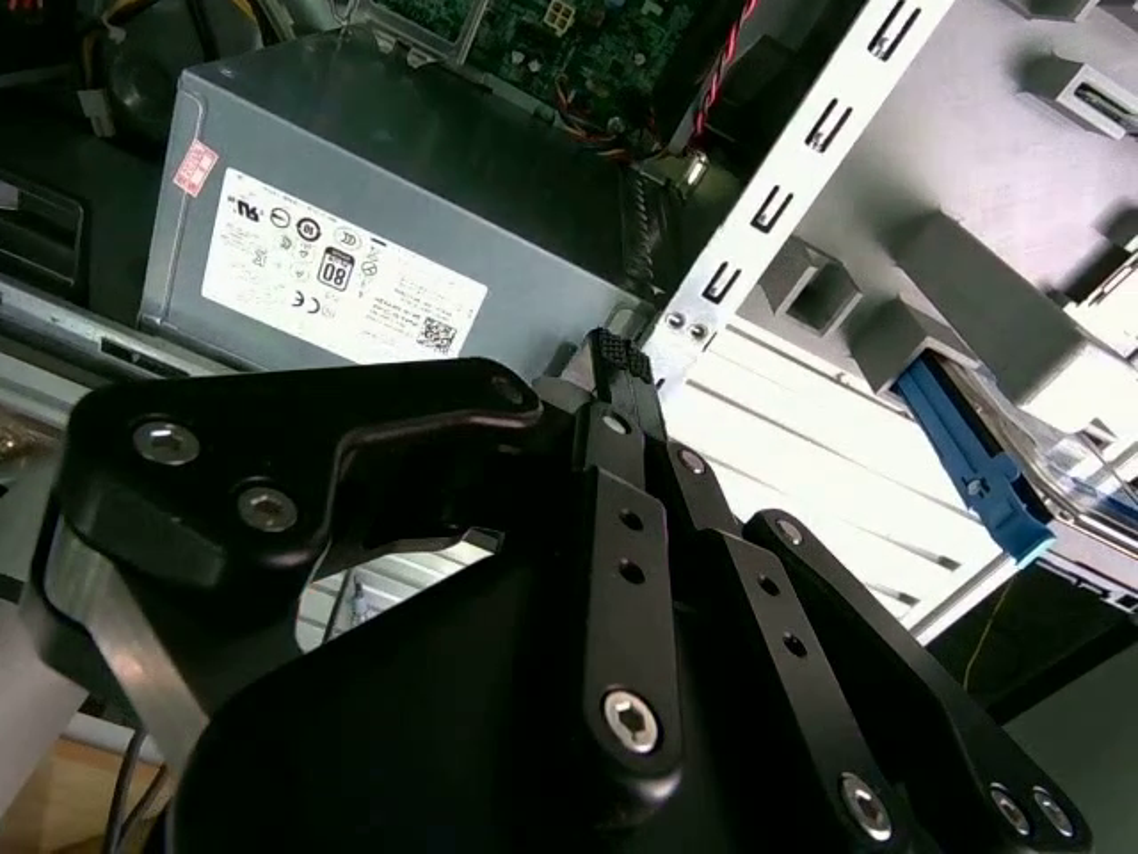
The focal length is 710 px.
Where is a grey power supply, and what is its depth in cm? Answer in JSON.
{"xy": [361, 209], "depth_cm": 19.4}
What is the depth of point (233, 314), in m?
0.214
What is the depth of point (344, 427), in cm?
8.9
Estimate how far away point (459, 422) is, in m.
0.103
